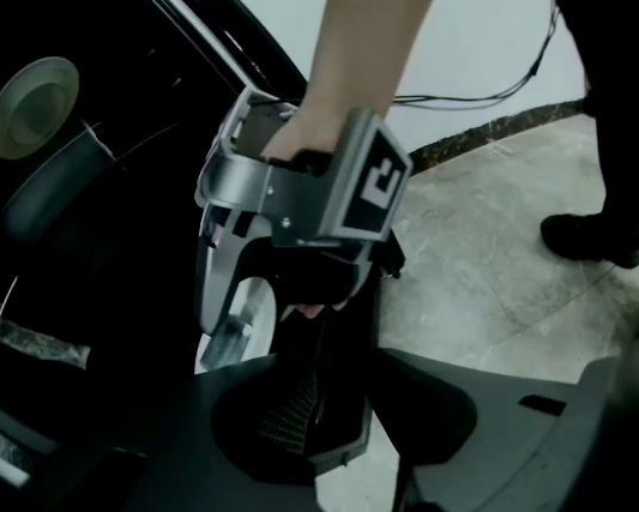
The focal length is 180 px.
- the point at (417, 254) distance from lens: 16.3 inches
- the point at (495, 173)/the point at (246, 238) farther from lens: The point at (495, 173)
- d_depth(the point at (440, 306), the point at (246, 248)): 7.0 inches
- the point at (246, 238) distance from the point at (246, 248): 0.3 inches
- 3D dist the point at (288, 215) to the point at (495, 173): 26.6 inches
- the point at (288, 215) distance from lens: 3.9 inches
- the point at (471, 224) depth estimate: 14.2 inches
